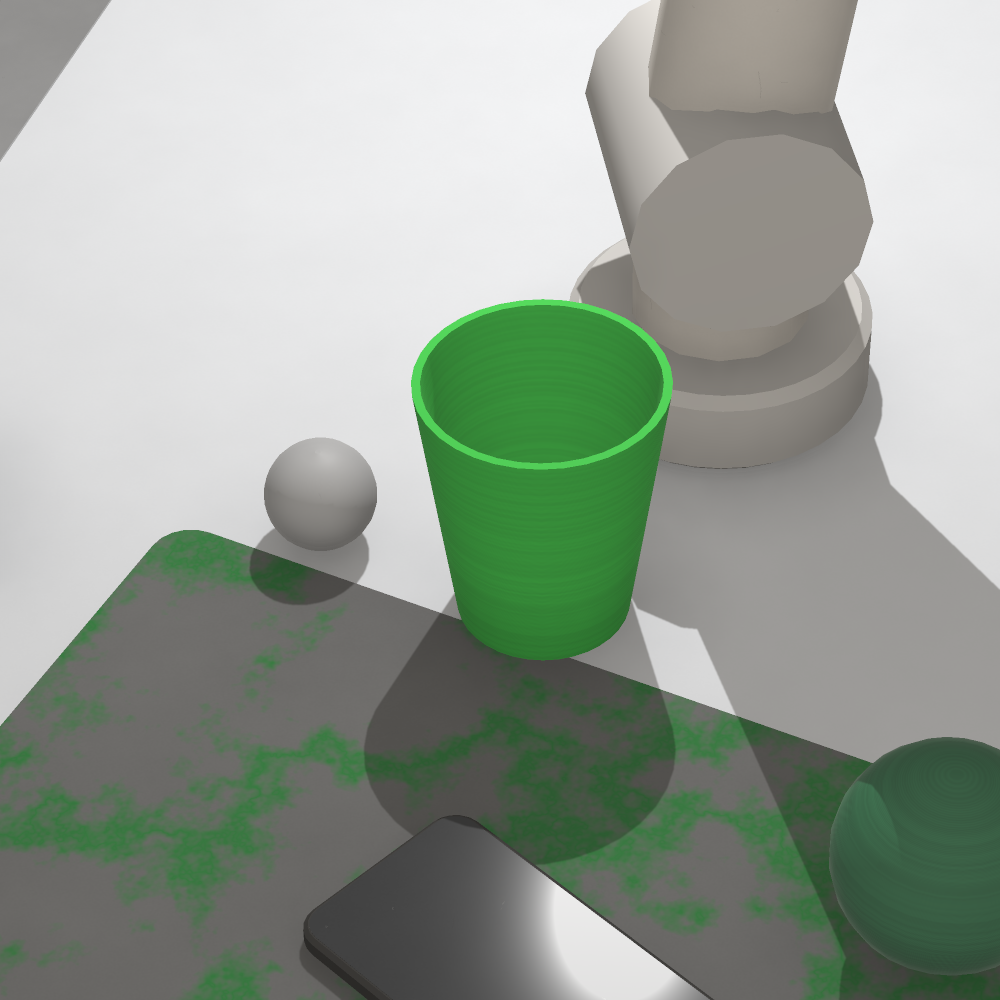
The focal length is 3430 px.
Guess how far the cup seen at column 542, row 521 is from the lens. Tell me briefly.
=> Roughly 1115 millimetres from the viewpoint.
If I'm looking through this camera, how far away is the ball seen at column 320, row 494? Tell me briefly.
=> It's 1186 millimetres away.
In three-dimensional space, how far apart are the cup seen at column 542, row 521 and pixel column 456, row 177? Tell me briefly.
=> I get 295 millimetres.
